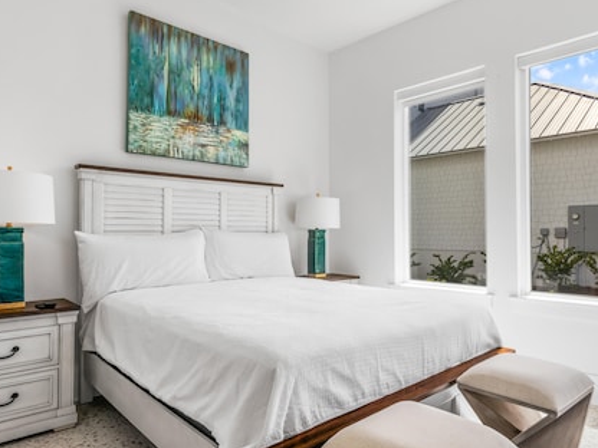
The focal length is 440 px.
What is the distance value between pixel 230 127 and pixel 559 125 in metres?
2.55

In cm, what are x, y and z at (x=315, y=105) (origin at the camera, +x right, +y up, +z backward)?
(18, 120, -451)

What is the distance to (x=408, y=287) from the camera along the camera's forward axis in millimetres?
3887

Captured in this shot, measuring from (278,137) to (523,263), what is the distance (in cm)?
238

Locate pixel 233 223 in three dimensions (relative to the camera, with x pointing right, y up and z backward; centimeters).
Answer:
(-53, 0, -374)

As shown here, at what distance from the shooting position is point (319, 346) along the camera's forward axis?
1.54 metres

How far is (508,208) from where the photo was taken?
3.15 m

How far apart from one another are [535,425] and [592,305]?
147 cm

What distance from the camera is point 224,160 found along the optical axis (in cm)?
375

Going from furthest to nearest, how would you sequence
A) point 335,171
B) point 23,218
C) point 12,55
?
point 335,171, point 12,55, point 23,218

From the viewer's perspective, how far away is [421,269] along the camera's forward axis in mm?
3954

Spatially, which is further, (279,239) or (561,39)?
(279,239)

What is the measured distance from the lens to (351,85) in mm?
4393

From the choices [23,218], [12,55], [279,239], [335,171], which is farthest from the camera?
[335,171]

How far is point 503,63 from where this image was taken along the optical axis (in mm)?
3205

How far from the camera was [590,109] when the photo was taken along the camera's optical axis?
2.92m

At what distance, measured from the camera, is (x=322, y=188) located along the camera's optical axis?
4.53 metres

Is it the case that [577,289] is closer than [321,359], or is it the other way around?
[321,359]

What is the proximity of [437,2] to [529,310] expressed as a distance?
2.52m

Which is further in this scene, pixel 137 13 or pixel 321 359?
pixel 137 13

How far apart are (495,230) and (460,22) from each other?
1689 millimetres

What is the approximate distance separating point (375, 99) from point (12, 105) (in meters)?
2.82

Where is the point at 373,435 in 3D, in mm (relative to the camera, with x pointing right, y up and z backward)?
(213, -600, -1236)
